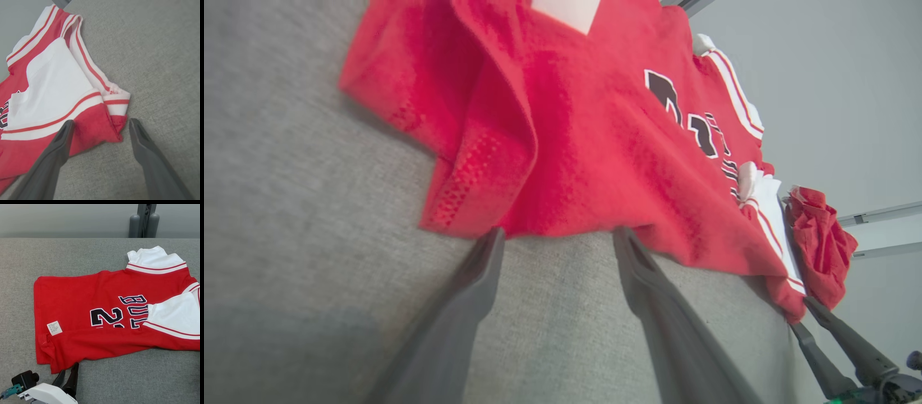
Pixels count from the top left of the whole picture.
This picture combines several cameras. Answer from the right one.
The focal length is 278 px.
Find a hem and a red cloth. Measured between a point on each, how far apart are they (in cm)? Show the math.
Hem: pixel (540, 213), depth ≈ 9.7 cm
Red cloth: pixel (818, 247), depth ≈ 38.8 cm
Offset across the image ≈ 38.5 cm
Depth offset = 38.8 − 9.7 = 29.1 cm
Total distance = √(offset across the image² + depth offset²) = √(38.5² + 29.1²) = 48.3 cm
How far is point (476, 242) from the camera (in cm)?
9.1
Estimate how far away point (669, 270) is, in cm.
15.6
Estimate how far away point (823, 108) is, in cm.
63.7
